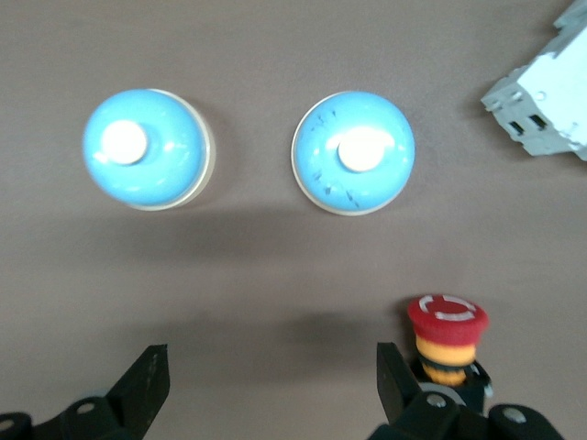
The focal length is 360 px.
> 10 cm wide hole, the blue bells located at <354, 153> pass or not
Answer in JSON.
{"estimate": true}
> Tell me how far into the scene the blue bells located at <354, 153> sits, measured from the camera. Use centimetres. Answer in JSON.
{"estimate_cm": 15.8}
